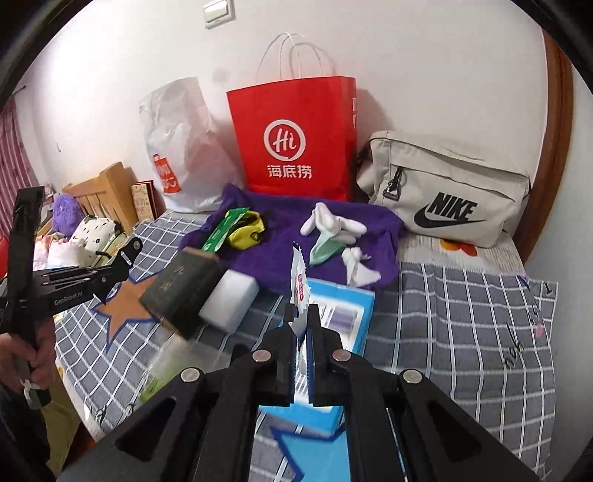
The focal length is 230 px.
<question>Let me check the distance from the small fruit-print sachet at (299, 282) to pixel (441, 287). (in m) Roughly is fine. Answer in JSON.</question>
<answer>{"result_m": 0.28}</answer>
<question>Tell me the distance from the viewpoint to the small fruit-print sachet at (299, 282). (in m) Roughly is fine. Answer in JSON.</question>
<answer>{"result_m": 0.14}</answer>
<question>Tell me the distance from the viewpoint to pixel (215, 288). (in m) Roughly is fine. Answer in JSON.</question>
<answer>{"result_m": 0.30}</answer>
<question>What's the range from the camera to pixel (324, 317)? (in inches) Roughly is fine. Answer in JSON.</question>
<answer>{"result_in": 9}</answer>
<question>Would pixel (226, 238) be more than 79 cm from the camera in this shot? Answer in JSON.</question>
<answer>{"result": false}</answer>
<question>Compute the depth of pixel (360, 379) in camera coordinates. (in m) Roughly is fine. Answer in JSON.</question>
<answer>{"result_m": 0.06}</answer>
